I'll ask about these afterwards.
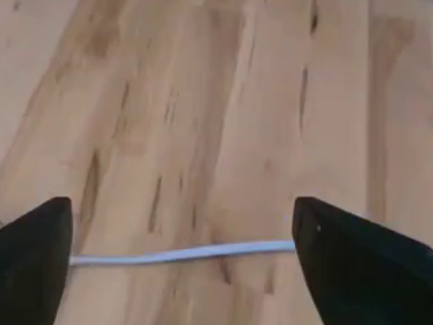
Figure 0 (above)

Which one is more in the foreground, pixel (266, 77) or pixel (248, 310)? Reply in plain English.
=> Of pixel (266, 77) and pixel (248, 310), the lower depth value goes to pixel (248, 310).
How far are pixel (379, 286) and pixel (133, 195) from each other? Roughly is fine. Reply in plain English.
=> Measured point to point, pixel (379, 286) and pixel (133, 195) are 194 millimeters apart.
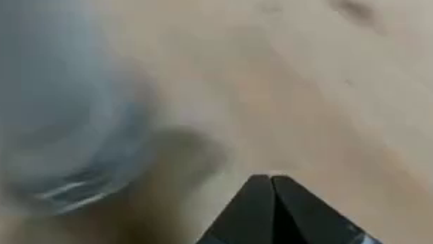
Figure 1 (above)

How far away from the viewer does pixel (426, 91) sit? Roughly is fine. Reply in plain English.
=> By my estimate, pixel (426, 91) is 201 millimeters from the camera.
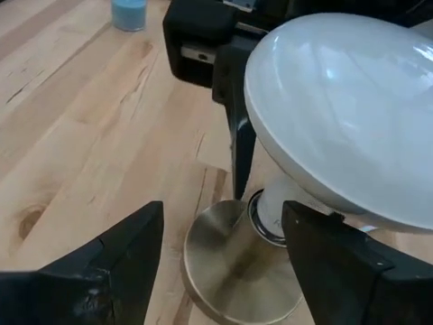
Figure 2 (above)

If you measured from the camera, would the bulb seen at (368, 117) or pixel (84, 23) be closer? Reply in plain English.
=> Out of the bulb seen at (368, 117) and pixel (84, 23), closest to the camera is the bulb seen at (368, 117).
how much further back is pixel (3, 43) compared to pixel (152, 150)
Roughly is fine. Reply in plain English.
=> The distance from the camera to pixel (3, 43) minus the distance to pixel (152, 150) comes out to 51 millimeters.
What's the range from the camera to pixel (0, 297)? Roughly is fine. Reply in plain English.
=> From the viewpoint of this photo, pixel (0, 297) is 33 millimeters away.
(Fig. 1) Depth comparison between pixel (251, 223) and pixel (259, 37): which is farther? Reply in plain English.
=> Between pixel (251, 223) and pixel (259, 37), the greater distance from the camera belongs to pixel (259, 37).
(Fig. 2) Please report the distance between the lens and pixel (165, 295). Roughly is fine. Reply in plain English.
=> Seen from the camera, pixel (165, 295) lies at a depth of 203 millimeters.
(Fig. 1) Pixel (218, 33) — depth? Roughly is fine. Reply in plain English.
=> The distance from the camera to pixel (218, 33) comes out to 241 millimeters.
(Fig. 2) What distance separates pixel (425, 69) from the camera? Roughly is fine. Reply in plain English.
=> The camera is separated from pixel (425, 69) by 94 millimeters.
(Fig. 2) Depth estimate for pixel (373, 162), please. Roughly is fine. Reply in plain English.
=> From the lens, pixel (373, 162) is about 76 millimeters away.
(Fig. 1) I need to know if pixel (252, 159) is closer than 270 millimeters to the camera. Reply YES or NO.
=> YES
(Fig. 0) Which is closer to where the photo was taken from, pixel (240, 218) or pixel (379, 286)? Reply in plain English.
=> Between pixel (240, 218) and pixel (379, 286), the one more in the foreground is pixel (379, 286).
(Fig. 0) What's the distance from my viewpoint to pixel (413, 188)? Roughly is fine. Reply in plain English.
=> By my estimate, pixel (413, 188) is 276 millimeters from the camera.
